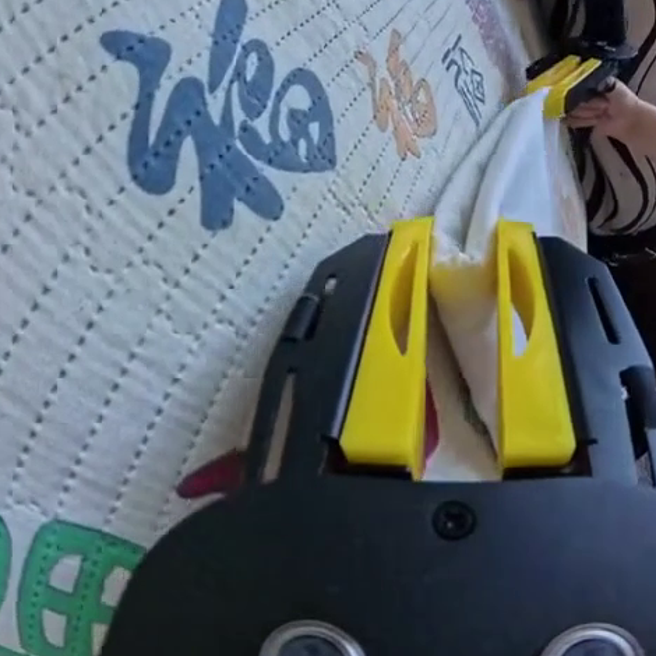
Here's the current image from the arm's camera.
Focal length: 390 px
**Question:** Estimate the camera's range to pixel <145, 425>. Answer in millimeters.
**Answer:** 101 millimeters

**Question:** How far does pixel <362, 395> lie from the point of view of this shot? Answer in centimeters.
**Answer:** 7.9 centimeters

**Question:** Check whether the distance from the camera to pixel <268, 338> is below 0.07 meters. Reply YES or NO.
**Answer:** NO

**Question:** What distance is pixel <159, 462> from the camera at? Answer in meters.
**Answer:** 0.104 meters

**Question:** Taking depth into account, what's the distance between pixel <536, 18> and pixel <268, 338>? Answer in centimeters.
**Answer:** 69.7 centimeters

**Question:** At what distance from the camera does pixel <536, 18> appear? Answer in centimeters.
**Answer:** 44.6 centimeters

